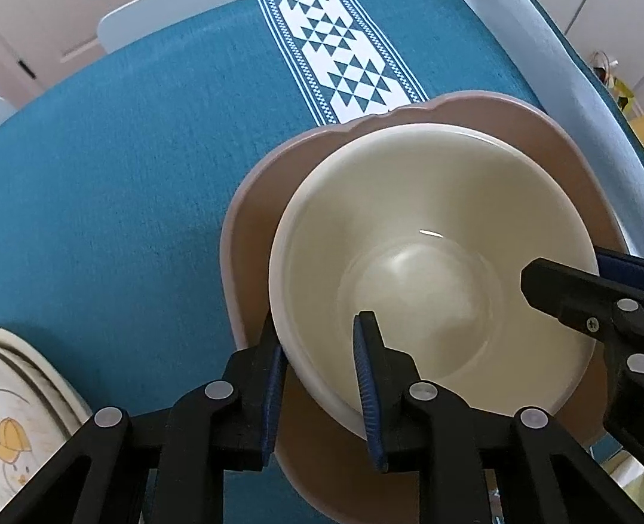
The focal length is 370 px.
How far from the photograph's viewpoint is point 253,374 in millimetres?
87

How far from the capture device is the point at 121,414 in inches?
2.61

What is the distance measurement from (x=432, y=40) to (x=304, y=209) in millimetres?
194

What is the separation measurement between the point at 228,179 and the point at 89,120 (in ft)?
0.430

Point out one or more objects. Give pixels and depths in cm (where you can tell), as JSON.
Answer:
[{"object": "blue tablecloth", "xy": [112, 174], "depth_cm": 20.1}, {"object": "cream bowl", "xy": [432, 256], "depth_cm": 14.4}, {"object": "brown plate", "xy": [256, 227]}]

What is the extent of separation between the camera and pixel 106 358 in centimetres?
17.0

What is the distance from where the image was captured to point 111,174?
201 mm

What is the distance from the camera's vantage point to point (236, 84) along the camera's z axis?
213 millimetres

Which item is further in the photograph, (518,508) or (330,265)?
(330,265)

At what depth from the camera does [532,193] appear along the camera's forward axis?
0.119m

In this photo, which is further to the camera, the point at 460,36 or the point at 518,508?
the point at 460,36

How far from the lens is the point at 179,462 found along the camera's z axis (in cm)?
5.6

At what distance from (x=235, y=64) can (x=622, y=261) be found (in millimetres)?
245

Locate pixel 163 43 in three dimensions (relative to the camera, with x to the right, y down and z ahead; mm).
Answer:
(-120, -163, 223)

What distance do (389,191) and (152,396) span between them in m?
0.150

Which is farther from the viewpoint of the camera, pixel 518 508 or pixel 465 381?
pixel 465 381

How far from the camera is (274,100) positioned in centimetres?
20.9

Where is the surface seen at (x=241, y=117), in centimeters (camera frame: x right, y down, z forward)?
(-4.9, -8.7, 20.7)
